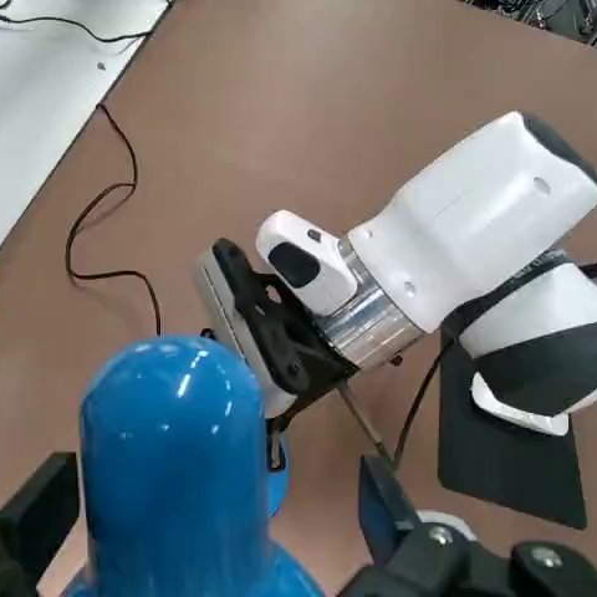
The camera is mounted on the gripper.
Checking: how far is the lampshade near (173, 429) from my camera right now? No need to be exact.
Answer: 5 inches
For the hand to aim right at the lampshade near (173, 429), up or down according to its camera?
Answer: Up
